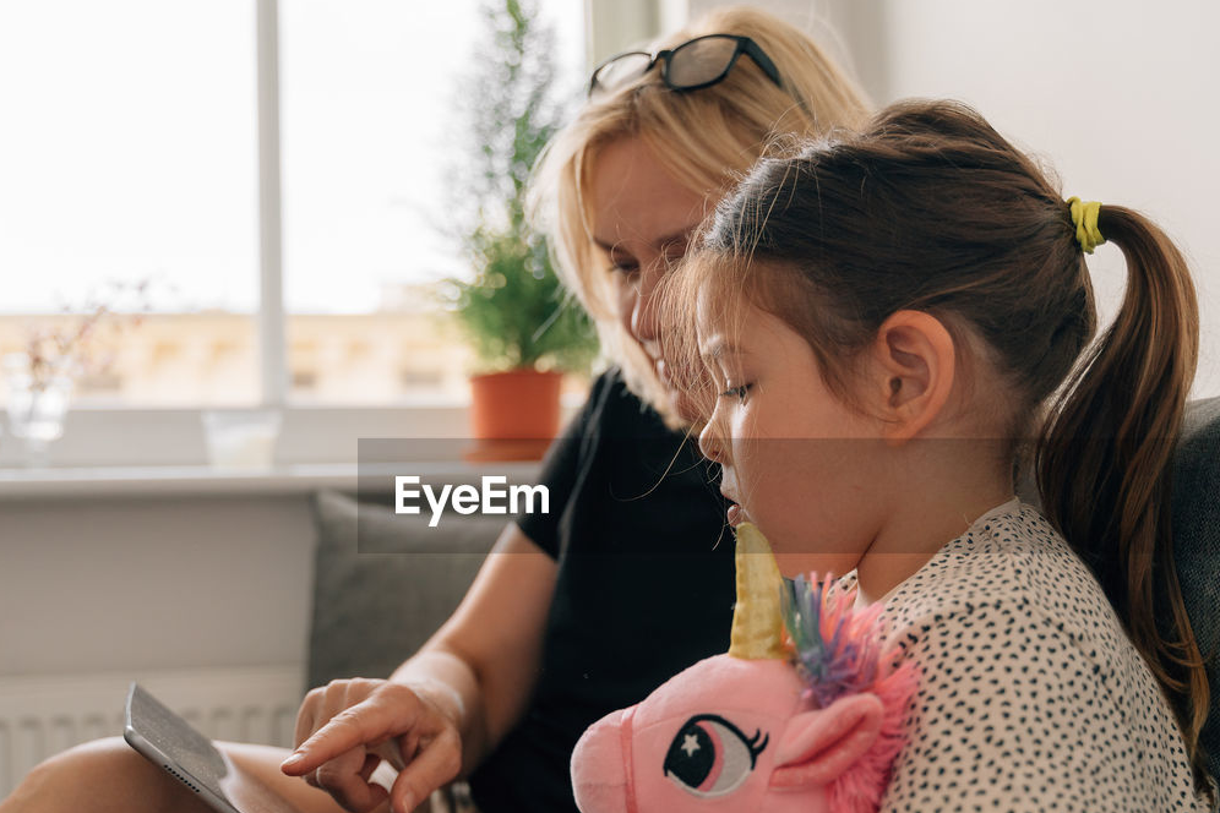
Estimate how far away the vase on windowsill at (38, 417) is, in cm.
178.1
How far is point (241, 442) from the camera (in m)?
1.824
